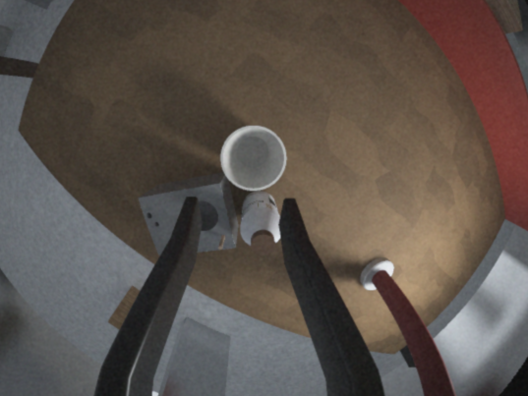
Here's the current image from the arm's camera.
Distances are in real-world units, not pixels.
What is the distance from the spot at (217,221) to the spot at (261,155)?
13 cm
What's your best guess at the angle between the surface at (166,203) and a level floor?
0 deg
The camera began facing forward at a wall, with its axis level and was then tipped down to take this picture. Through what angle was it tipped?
71 deg
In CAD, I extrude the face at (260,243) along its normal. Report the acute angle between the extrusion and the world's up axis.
0 deg
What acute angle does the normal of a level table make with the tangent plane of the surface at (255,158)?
90 deg
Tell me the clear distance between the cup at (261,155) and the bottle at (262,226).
3 cm
